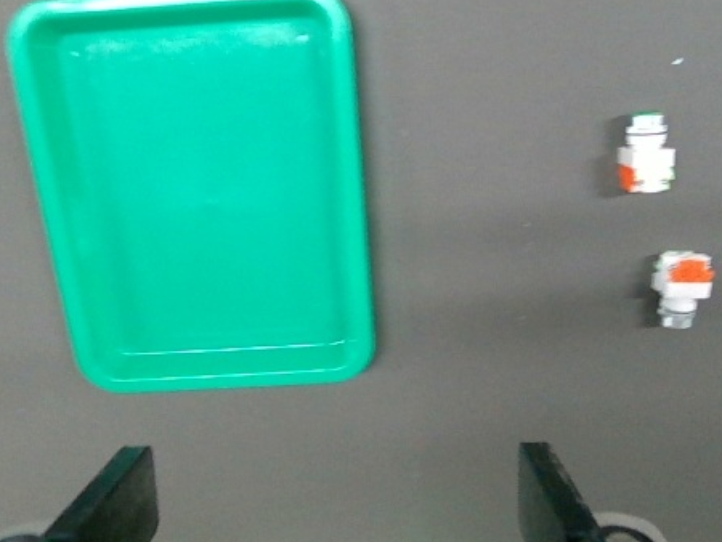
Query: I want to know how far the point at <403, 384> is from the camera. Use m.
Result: 0.586 metres
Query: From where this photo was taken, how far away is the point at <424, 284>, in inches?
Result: 21.8 inches
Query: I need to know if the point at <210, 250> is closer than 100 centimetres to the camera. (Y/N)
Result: Y
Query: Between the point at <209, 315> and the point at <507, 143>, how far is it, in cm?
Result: 30.4 centimetres
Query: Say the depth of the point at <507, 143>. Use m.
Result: 0.513 metres
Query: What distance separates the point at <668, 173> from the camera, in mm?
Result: 482 millimetres
